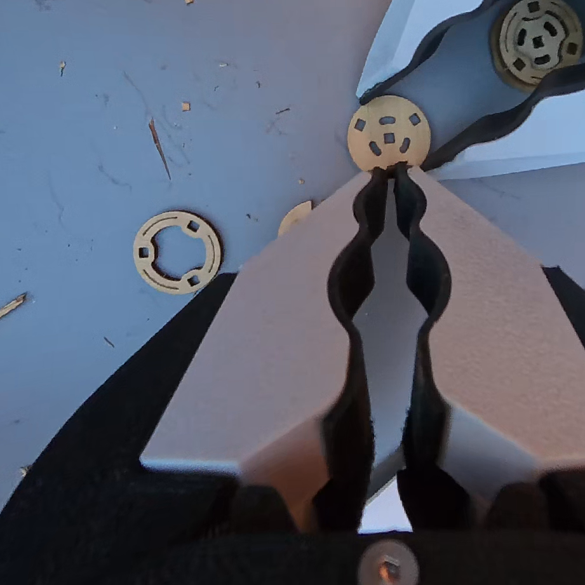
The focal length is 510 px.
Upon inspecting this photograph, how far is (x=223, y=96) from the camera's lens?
0.15 m

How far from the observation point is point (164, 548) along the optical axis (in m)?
0.07

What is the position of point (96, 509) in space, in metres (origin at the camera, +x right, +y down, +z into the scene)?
(-0.021, 0.024, 0.070)

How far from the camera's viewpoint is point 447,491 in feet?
0.57

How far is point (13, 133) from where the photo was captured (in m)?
0.16

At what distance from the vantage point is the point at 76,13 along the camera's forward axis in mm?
152

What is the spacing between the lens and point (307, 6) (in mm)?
144

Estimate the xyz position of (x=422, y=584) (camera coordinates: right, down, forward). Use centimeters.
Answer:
(1.3, 2.8, 5.3)

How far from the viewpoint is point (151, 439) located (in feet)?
0.25

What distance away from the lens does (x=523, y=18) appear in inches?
5.17

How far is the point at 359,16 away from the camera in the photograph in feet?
0.47
